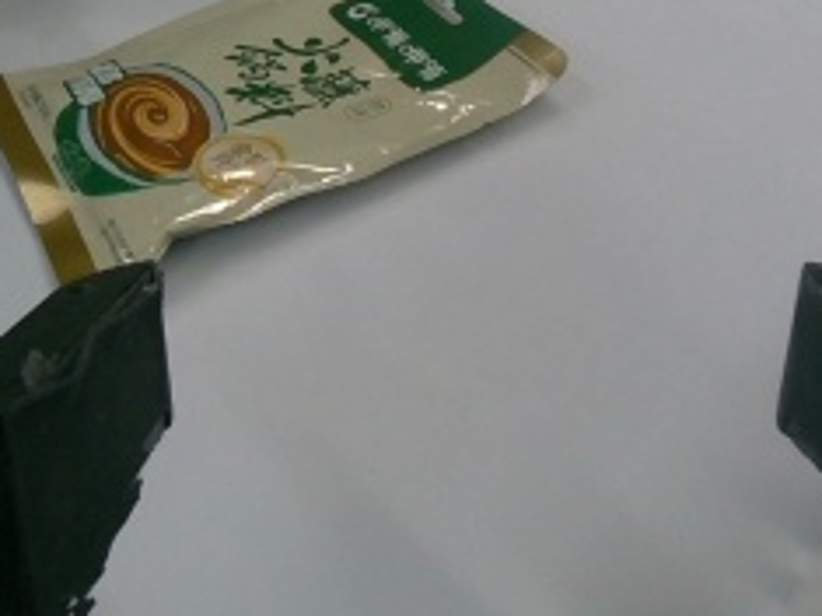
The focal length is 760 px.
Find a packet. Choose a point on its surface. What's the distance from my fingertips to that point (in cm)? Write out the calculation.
Where the fingertips would meet: at (468, 302), depth ≈ 11.2 cm
Packet: at (267, 99), depth ≈ 26.7 cm
Forward = object depth - fingertip depth = 26.7 - 11.2 = 15.5 cm
Right of the fingertips ≈ -5.8 cm
Down from the fingertips ≈ -6.2 cm
Straight-line distance = √(forward² + right² + down²) = √(15.5² + (-5.8)² + (-6.2)²) = 17.7 cm
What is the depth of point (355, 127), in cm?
26.2
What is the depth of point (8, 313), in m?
0.230
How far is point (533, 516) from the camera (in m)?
0.190
